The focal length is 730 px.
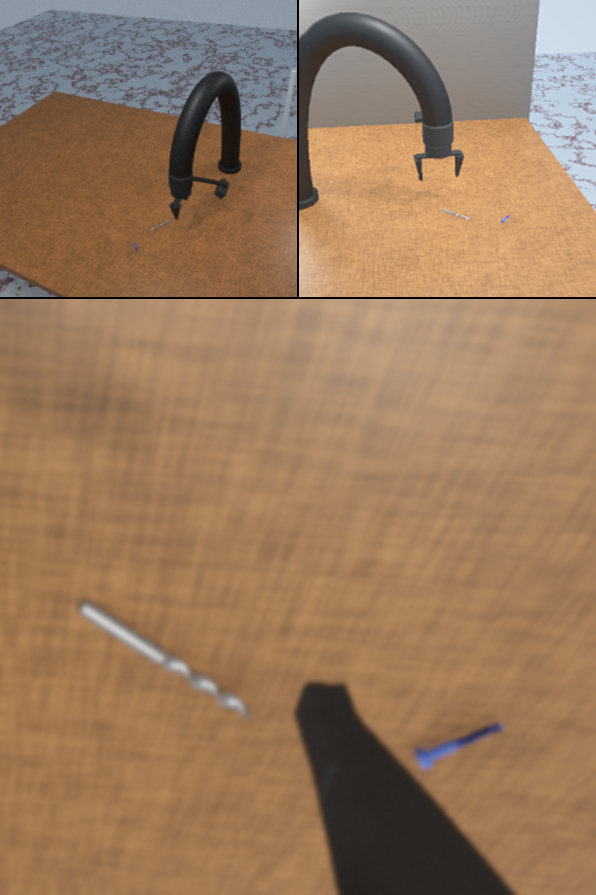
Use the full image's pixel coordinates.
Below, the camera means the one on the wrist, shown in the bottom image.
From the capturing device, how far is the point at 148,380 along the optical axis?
18.2 centimetres

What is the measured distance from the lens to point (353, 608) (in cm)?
25.2

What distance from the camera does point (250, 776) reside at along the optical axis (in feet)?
0.989

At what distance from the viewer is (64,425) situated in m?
0.183

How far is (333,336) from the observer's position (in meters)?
0.189

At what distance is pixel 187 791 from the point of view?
299mm
